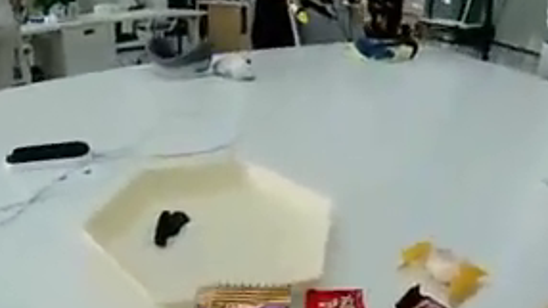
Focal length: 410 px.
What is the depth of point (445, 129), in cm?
63.6
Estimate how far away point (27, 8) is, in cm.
280.8
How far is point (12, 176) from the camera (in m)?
0.467
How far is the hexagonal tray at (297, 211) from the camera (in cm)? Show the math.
Actual size ≈ 20.7 cm
Edge pixels: (99, 246), (331, 206)
Size in the image = sqrt((331 - 99)^2 + (246 - 206)^2) = 235 px
Depth = focal length * actual size / size in the image = 410 * 20.7 / 235 = 36.1 cm
